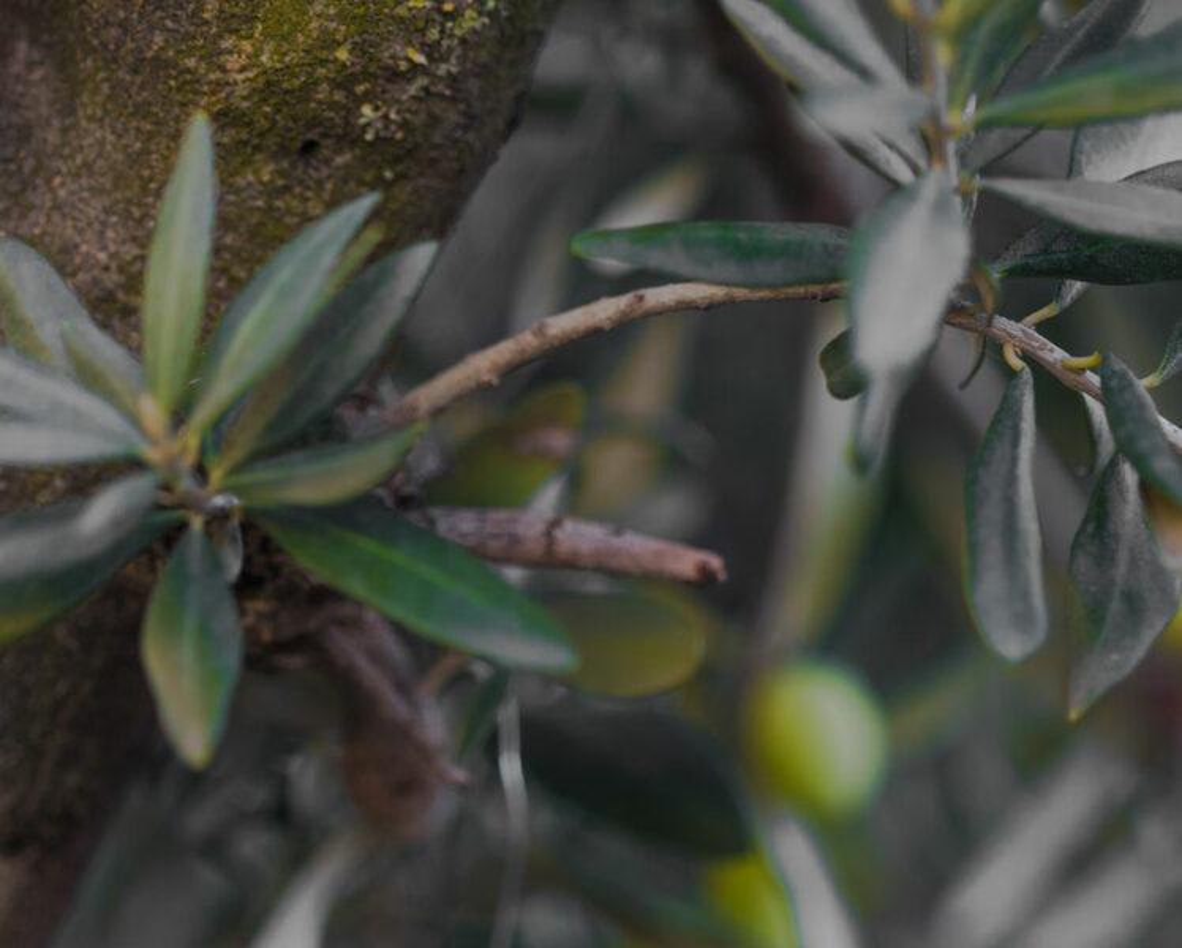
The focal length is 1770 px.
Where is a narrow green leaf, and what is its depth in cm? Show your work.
Position in the image: (421, 583)
Edges: (256, 511), (575, 659)
Span in the image = sqrt((575 - 256)**2 + (659 - 511)**2) = 352 px
Real span ~ 4.6 cm
Depth = focal length * real span / span in the image = 1770 * 4.6 / 352 = 23.1 cm
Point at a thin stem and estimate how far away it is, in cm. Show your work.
Position in the image: (571, 331)
Edges: (381, 416), (841, 283)
Span in the image = sqrt((841 - 381)**2 + (416 - 283)**2) = 479 px
Real span ~ 7.3 cm
Depth = focal length * real span / span in the image = 1770 * 7.3 / 479 = 27.0 cm
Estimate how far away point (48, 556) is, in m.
0.221
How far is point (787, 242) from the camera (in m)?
0.235
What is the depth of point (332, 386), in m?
0.233
